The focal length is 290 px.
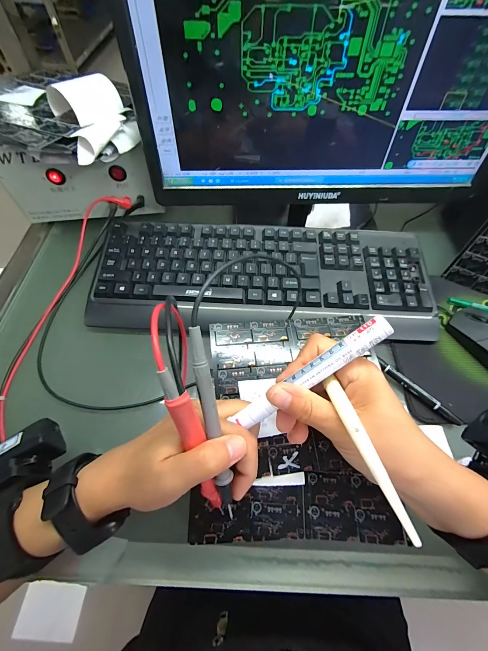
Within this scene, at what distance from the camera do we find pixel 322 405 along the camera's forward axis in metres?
0.19

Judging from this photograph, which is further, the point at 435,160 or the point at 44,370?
the point at 435,160

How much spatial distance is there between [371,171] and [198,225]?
236 mm

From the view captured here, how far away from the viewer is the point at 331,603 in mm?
385

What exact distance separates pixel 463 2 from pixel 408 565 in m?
0.51

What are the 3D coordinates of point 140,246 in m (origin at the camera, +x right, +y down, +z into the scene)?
(-0.138, -0.106, 0.382)

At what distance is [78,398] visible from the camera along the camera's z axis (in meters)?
0.31

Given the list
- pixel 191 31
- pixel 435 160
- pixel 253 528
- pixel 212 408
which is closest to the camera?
pixel 212 408

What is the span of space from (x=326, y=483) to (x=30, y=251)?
479mm

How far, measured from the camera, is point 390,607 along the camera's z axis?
1.367 ft

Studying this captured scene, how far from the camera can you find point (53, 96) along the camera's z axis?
0.992ft

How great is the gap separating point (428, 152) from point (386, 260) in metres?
0.14

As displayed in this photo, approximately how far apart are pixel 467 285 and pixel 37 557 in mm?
548

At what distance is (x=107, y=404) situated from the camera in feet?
1.03

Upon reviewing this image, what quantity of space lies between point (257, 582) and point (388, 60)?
0.51 metres

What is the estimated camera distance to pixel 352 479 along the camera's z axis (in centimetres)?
24.6

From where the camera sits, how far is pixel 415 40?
27.5 cm

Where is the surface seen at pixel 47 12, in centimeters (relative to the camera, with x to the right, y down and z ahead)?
(-110.6, -176.5, 161.7)

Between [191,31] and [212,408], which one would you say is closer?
[212,408]

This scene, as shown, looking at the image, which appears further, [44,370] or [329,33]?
[44,370]

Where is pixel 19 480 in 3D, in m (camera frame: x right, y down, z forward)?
(-0.175, 0.120, 0.223)

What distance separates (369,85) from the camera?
301 millimetres

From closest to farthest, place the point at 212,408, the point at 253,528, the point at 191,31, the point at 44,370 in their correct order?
the point at 212,408, the point at 253,528, the point at 191,31, the point at 44,370
